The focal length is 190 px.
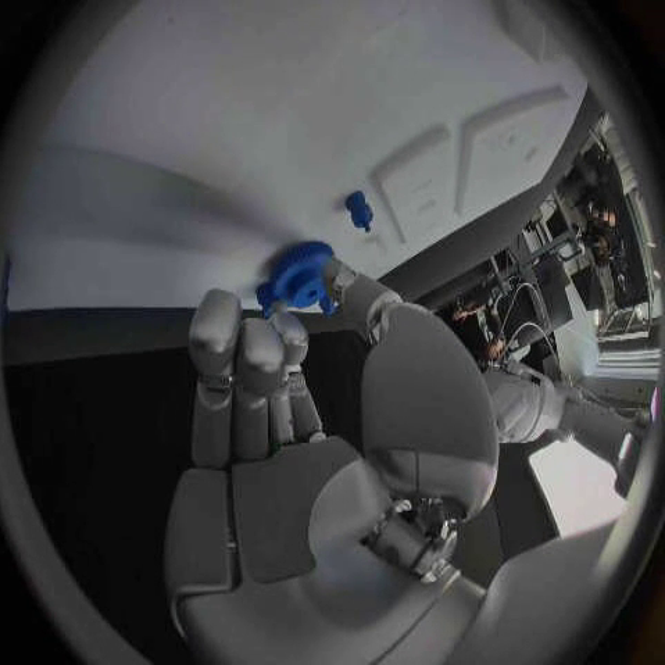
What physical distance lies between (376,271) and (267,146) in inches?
7.94

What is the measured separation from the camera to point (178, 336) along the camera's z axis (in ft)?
0.599

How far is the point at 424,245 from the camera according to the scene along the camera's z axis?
8.45 inches

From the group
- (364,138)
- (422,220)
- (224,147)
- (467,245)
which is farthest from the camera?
(467,245)

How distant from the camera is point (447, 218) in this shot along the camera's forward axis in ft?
0.552

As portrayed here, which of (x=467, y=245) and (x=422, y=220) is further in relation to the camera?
(x=467, y=245)

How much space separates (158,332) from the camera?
15.3 centimetres

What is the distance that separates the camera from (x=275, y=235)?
11.4 centimetres

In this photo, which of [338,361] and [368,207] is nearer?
[368,207]

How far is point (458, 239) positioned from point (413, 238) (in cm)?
15.8

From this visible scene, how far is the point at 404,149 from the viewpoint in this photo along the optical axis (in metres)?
0.083

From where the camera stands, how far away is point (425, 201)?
0.124 m

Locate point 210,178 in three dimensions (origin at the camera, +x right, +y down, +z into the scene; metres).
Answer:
(-0.052, -0.054, 0.060)

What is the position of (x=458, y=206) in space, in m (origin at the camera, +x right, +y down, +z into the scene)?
(0.127, -0.101, 0.147)

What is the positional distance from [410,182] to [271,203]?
0.284 feet

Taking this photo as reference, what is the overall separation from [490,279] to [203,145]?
157.9 centimetres

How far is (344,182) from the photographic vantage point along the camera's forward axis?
0.096m

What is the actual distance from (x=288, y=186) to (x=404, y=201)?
0.083 m

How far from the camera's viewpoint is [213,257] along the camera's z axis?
4.09 inches

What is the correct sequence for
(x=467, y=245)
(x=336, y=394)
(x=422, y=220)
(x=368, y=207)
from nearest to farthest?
(x=368, y=207) < (x=422, y=220) < (x=467, y=245) < (x=336, y=394)

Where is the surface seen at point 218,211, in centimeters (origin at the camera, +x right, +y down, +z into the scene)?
(-5.8, -5.0, 7.8)

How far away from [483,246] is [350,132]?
44.5cm
